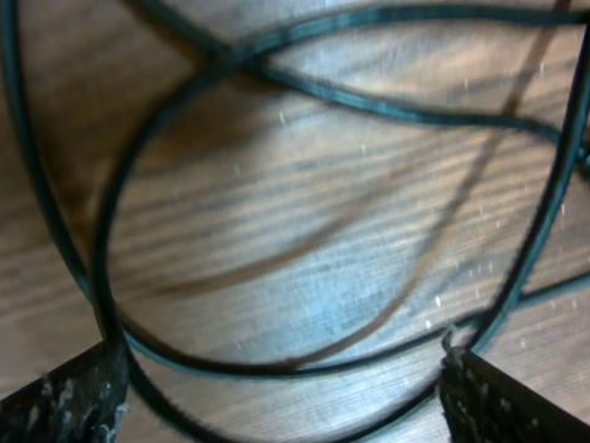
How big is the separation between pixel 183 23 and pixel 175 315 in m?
0.087

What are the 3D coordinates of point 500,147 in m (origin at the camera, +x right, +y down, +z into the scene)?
(0.065, -0.023, 0.126)

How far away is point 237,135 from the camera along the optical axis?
11.2cm

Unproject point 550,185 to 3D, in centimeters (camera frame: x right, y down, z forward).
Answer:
(8.6, -1.2, 13.4)

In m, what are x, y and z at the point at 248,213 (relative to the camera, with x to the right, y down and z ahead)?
(-0.014, -0.002, 0.121)

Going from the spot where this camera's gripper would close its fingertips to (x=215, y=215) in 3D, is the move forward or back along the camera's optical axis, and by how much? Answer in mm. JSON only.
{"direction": "forward", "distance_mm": 24}

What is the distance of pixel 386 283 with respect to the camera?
13.9 centimetres

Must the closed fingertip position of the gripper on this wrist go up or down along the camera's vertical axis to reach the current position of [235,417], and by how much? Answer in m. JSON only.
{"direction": "down", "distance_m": 0.041}

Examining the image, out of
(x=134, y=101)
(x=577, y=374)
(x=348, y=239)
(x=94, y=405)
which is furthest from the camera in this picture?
(x=577, y=374)

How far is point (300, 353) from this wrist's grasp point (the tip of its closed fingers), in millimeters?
52

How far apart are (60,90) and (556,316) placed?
0.188 metres

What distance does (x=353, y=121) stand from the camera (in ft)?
0.378

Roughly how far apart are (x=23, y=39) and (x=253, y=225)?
2.95 inches

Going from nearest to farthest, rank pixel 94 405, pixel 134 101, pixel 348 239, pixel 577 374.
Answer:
pixel 94 405 < pixel 134 101 < pixel 348 239 < pixel 577 374

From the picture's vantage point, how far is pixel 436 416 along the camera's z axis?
0.560ft

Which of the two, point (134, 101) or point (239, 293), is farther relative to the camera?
point (239, 293)

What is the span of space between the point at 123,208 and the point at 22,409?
6.3 cm

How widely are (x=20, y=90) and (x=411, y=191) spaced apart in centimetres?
11.2

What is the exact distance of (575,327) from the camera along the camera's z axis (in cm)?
16.3

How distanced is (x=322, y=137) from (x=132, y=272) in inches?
2.79

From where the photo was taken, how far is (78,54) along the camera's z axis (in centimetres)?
9.8

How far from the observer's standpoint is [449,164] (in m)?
0.125

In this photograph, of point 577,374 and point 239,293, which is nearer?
point 239,293

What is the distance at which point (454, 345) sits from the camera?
0.156m

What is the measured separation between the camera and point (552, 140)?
128 millimetres

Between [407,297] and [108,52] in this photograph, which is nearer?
[108,52]

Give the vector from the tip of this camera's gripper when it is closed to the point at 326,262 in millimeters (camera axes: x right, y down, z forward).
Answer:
(12, -20, 37)
